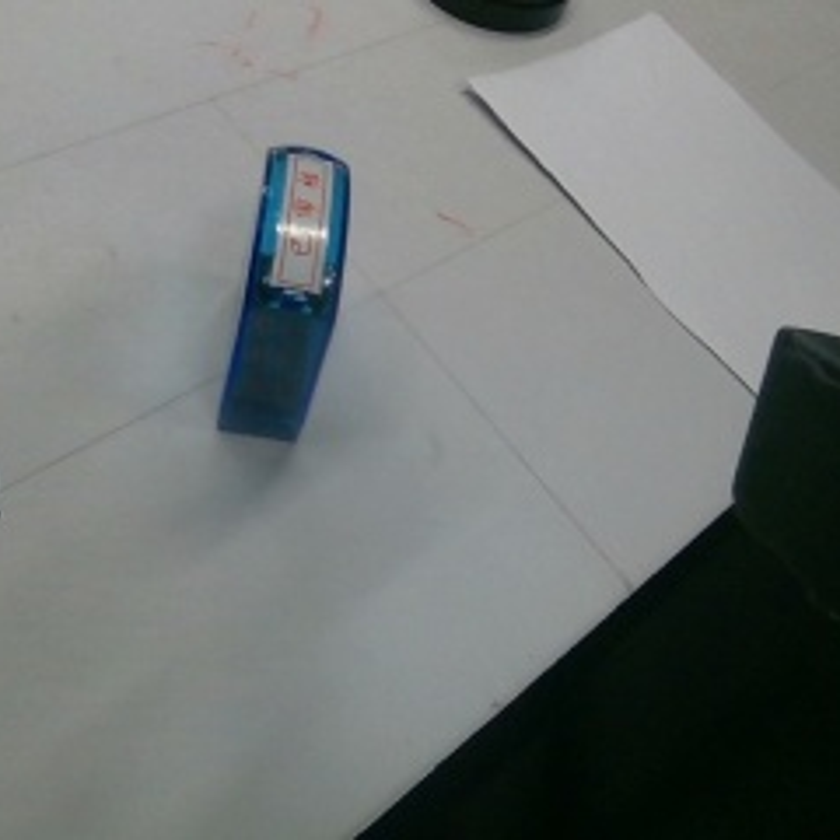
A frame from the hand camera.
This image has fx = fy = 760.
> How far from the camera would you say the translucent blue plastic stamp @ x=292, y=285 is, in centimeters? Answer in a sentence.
The translucent blue plastic stamp @ x=292, y=285 sits 15.2cm from the camera.
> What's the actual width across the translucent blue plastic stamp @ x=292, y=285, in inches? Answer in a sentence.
A grasp on the translucent blue plastic stamp @ x=292, y=285 requires a jaw opening of about 0.7in.
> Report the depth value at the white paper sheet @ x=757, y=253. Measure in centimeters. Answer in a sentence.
The depth of the white paper sheet @ x=757, y=253 is 26.4cm.
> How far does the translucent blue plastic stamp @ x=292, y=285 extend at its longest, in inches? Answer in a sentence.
The object referred to as the translucent blue plastic stamp @ x=292, y=285 is roughly 2.7in long.
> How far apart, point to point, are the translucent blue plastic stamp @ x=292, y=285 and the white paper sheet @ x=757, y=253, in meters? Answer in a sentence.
From the translucent blue plastic stamp @ x=292, y=285 to the white paper sheet @ x=757, y=253 it is 0.198m.
